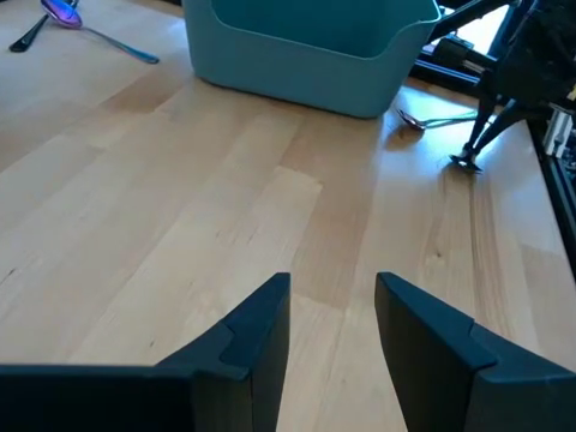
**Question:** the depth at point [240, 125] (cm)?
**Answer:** About 40.7 cm.

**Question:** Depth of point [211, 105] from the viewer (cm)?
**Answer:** Approximately 42.4 cm.

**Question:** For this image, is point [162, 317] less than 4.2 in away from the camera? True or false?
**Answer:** false

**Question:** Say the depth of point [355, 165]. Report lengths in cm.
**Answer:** Estimated at 39.2 cm.

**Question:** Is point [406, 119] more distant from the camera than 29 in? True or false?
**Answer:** false

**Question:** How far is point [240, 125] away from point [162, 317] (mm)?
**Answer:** That's roughly 230 mm.

